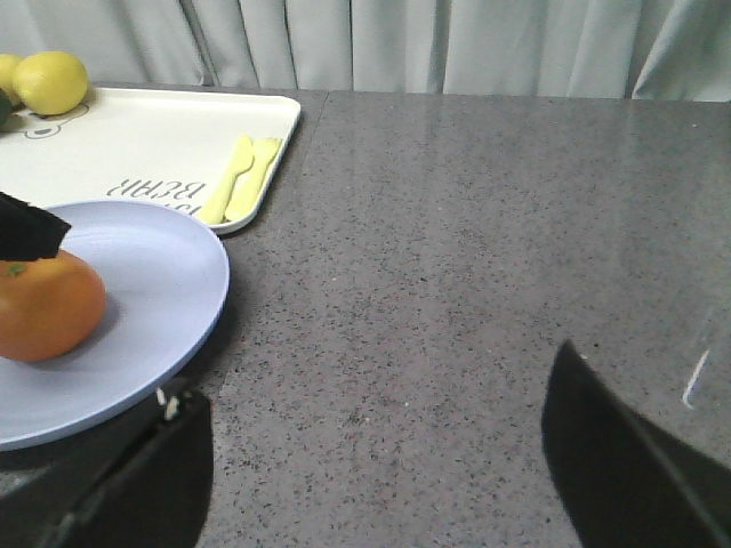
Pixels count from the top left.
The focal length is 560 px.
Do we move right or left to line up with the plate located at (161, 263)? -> Left.
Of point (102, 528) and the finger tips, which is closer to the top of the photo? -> The finger tips.
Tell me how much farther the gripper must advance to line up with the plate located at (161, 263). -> About 12.0 inches.
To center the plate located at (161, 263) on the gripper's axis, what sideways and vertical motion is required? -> Left: 6.2 inches, down: 3.2 inches.
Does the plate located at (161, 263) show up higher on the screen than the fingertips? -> Yes.
